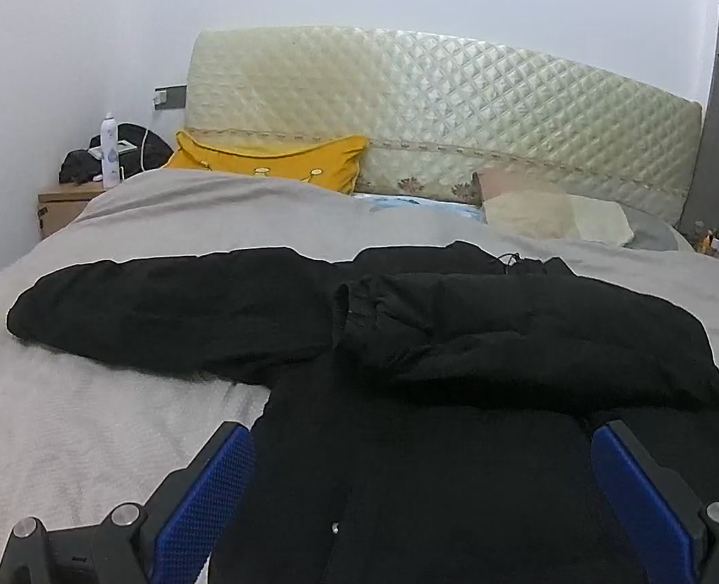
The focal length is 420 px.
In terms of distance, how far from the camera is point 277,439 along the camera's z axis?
32.0 cm

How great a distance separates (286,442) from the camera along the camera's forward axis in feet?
1.04

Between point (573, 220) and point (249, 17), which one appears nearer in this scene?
point (573, 220)

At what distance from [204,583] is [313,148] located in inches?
43.74

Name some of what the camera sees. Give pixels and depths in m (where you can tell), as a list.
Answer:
- bottle [108,147]: 1.040 m
- pale pillow [558,215]: 0.964 m
- quilted cream headboard [443,110]: 1.157 m
- yellow pillow [274,164]: 1.125 m
- grey bed [57,408]
- large black padded jacket [464,442]: 0.309 m

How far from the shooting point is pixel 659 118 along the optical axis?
1.02 meters

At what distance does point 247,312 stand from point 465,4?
1194mm

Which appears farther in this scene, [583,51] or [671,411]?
[583,51]

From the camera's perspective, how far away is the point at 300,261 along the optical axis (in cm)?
49.6

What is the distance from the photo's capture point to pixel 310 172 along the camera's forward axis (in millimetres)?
1068

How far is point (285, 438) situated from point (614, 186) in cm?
129.3

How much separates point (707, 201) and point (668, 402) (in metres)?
1.33

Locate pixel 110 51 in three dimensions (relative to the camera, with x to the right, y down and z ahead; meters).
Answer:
(-1.049, -0.956, 1.251)

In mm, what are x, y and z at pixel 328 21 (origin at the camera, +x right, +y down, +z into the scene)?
(-133, -869, 1145)

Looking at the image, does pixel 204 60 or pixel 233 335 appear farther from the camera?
pixel 204 60

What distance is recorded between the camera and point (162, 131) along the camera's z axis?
139.4 centimetres

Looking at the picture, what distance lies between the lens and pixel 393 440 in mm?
320

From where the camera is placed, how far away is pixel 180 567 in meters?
0.07
